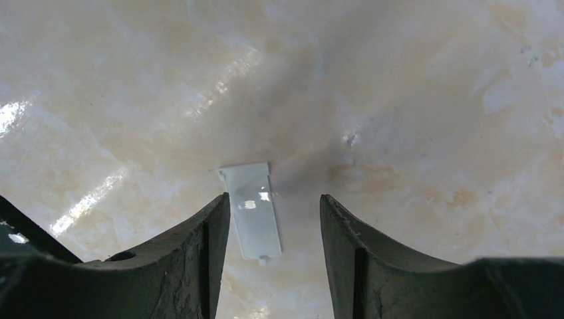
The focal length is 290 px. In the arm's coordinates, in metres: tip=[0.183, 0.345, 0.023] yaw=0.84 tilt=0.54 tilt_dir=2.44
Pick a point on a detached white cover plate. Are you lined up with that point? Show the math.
Detached white cover plate: pixel (245, 177)
Spot straight below the gripper: (275, 192)
Gap right in the picture: about -0.016 m
Gap up in the picture: about 0.009 m
Picture right, in the arm's axes = (cos(yaw), sin(yaw)) = (cos(0.84), sin(0.84)) = (0.667, 0.745)
Picture up, in the arm's axes = (-sin(yaw), cos(yaw)) = (-0.745, 0.667)
Move = gap right * picture right + gap up * picture up = -0.016 * (0.667, 0.745) + 0.009 * (-0.745, 0.667) = (-0.017, -0.006) m
New position = tip + move = (0.183, 0.345) + (-0.017, -0.006) = (0.166, 0.339) m
Length of the move = sqrt((-0.017)^2 + (-0.006)^2) = 0.018 m
Lined up (within 0.02 m)? 0.018 < 0.02, so yes
